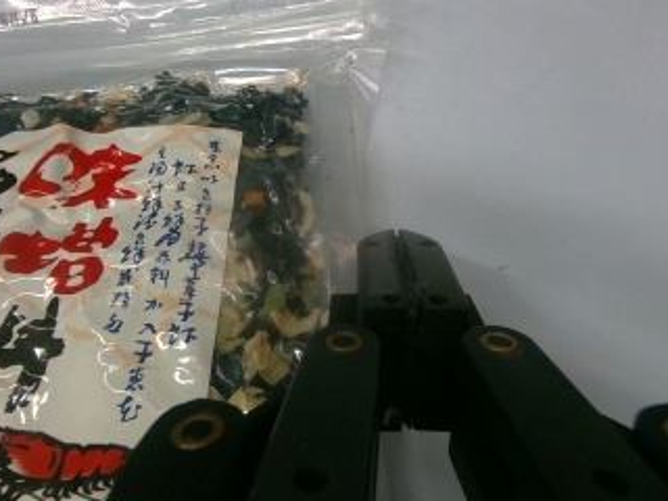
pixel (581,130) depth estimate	6 in.
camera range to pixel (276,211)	4 in.
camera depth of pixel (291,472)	2 in.
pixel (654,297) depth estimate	5 in.
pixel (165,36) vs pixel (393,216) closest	Pixel (393,216).
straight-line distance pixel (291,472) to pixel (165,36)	6 in.
